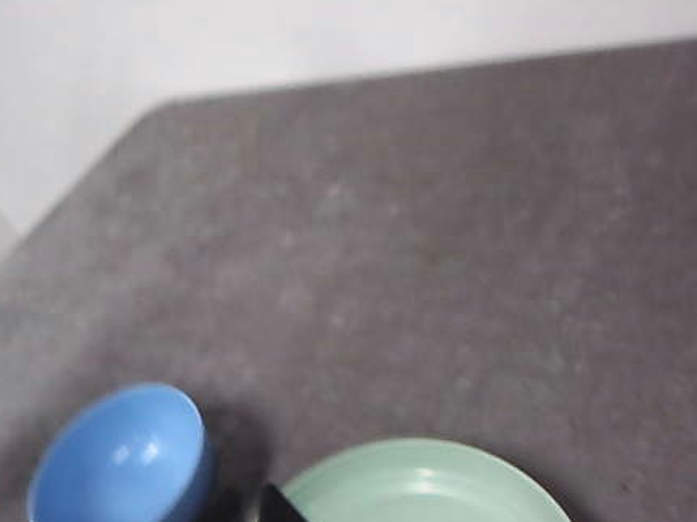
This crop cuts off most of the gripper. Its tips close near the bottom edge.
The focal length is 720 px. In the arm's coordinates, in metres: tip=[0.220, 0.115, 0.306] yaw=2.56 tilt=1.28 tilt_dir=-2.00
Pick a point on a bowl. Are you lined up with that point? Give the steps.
Bowl: pixel (122, 482)
Where the gripper would land, going straight down: below the image
Error right in the image: about -0.234 m
Error up in the image: about 0.274 m
Image right, in the arm's axes = (cos(yaw), sin(yaw)) = (cos(2.56), sin(2.56)) = (-0.836, 0.549)
Image up, in the arm's axes = (-sin(yaw), cos(yaw)) = (-0.549, -0.836)
Move = error right * image right + error up * image up = -0.234 * (-0.836, 0.549) + 0.274 * (-0.549, -0.836) = (0.045, -0.358) m
Goal = tip + move = (0.220, 0.115) + (0.045, -0.358) = (0.265, -0.243) m
Length of the move = sqrt(0.045^2 + (-0.358)^2) = 0.361 m
Lined up (within 0.02 m)? 0.361 >= 0.02, so no
